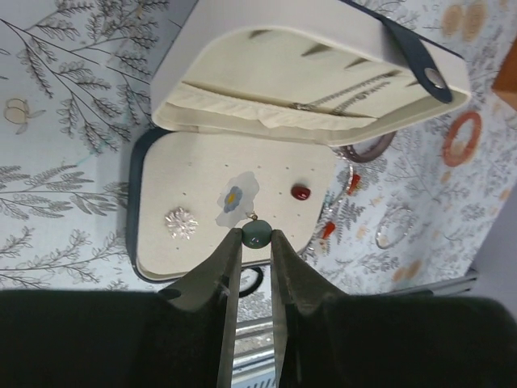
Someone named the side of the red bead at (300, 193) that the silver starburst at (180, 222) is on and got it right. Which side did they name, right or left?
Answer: Left
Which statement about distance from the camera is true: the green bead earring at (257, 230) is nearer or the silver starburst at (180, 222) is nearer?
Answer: The green bead earring is nearer
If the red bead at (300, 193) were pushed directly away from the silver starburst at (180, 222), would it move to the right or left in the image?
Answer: Right
